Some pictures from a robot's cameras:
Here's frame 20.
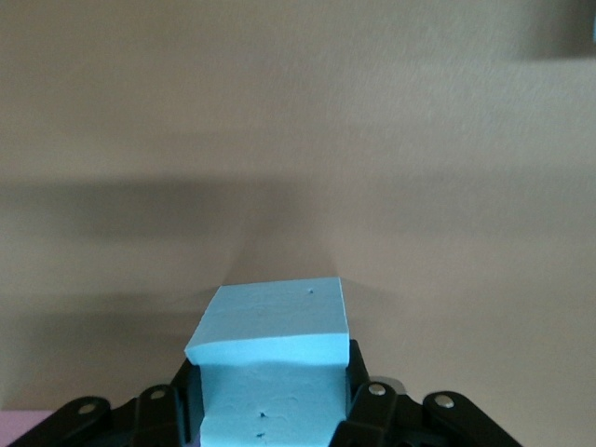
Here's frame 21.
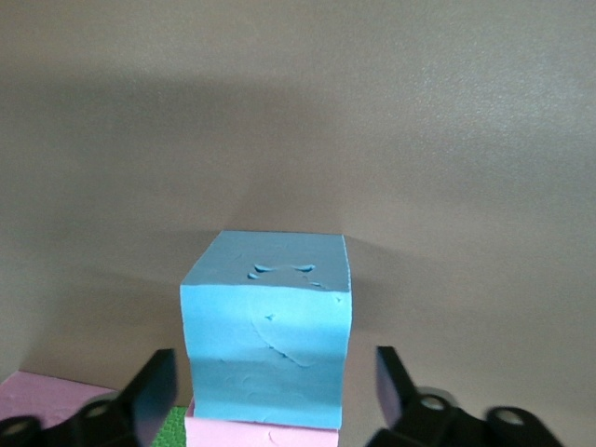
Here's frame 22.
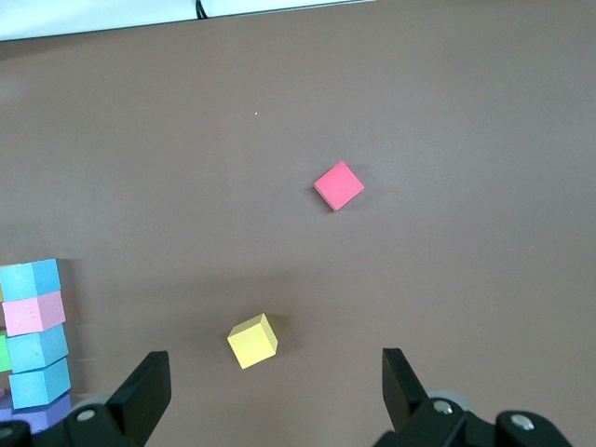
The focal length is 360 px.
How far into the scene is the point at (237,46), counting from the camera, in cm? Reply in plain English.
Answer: The point at (237,46) lies at roughly 64.6 cm from the camera.
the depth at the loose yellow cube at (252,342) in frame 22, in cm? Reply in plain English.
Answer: Along the camera's viewing axis, the loose yellow cube at (252,342) in frame 22 is 60.0 cm out.
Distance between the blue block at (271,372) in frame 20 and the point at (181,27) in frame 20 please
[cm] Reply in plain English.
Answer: The actual distance between the blue block at (271,372) in frame 20 and the point at (181,27) in frame 20 is close to 15.0 cm.
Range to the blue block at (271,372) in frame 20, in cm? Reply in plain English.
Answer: The blue block at (271,372) in frame 20 is at a depth of 12.8 cm.
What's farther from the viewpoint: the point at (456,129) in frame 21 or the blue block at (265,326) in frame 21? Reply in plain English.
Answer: Measured from the camera, the farther of the point at (456,129) in frame 21 and the blue block at (265,326) in frame 21 is the point at (456,129) in frame 21.
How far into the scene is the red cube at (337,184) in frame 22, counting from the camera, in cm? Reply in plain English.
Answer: The estimated depth of the red cube at (337,184) in frame 22 from the camera is 59.1 cm.
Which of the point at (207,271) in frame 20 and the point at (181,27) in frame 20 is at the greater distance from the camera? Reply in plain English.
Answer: Between the point at (207,271) in frame 20 and the point at (181,27) in frame 20, the object deeper in the scene is the point at (207,271) in frame 20.
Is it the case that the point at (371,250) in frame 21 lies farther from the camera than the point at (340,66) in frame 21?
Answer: Yes
